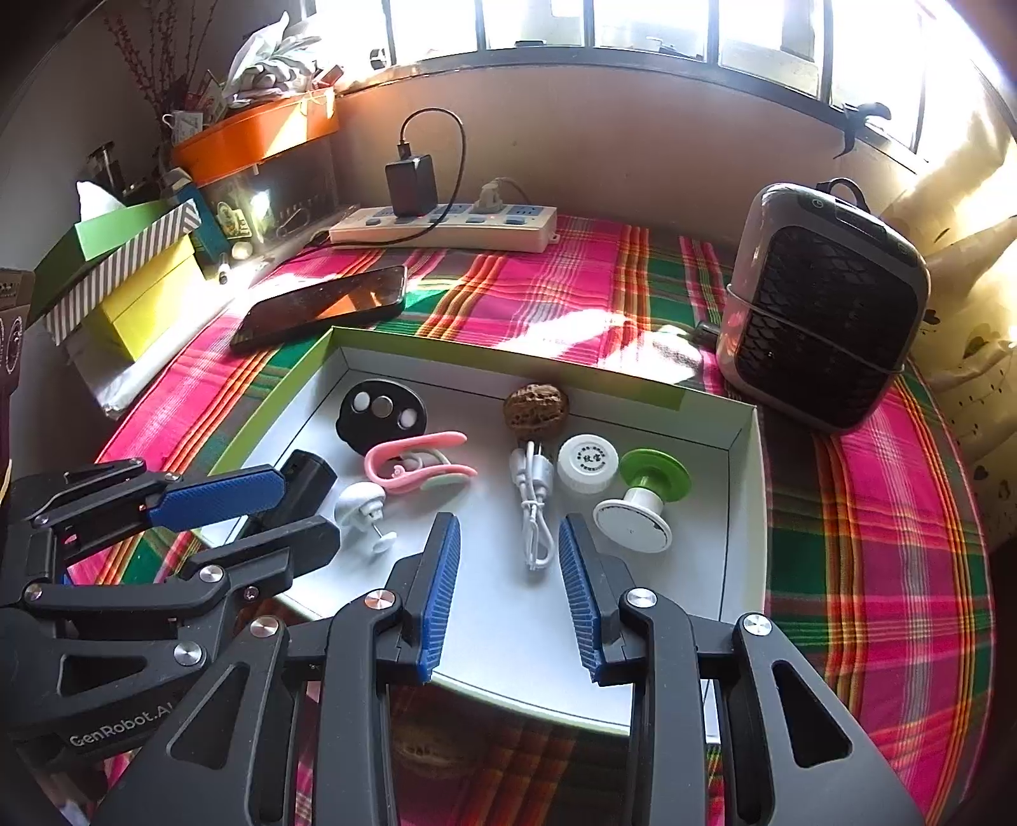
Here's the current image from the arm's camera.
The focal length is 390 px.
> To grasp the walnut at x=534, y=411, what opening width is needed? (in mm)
About 31 mm
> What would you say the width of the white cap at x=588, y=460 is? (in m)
About 0.026 m
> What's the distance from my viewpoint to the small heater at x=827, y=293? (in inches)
About 5.4 in
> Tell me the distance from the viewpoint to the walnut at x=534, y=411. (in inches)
About 7.1 in
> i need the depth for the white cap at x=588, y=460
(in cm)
About 16.8 cm
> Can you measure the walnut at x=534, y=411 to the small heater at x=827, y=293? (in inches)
About 6.5 in
